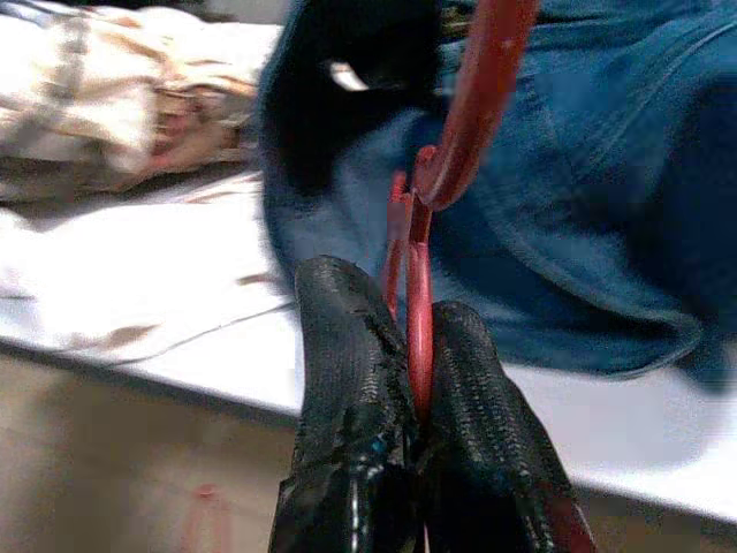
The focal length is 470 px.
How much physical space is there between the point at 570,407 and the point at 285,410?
0.122 m

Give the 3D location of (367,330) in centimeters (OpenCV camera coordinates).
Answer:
(0.0, 0.9, 7.0)

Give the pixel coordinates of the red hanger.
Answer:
(417, 289)

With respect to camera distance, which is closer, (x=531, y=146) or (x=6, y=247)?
(x=531, y=146)

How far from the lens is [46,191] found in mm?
339

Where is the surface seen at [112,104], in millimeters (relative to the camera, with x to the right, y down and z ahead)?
(-194, -126, 347)

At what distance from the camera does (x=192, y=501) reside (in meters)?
0.864

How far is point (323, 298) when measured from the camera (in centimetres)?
7.7

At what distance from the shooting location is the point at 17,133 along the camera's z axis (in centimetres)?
31.5

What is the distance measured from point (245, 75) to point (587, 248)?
321mm

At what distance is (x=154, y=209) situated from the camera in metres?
0.290

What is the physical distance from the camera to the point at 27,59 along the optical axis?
1.093 ft

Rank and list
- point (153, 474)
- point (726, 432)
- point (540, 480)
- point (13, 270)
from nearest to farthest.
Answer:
point (540, 480)
point (726, 432)
point (13, 270)
point (153, 474)

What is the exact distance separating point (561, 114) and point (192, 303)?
0.647 ft

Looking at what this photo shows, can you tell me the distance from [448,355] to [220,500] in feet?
3.107

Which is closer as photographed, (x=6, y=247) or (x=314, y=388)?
(x=314, y=388)

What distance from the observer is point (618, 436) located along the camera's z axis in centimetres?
18.9

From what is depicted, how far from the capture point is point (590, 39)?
7.66 inches
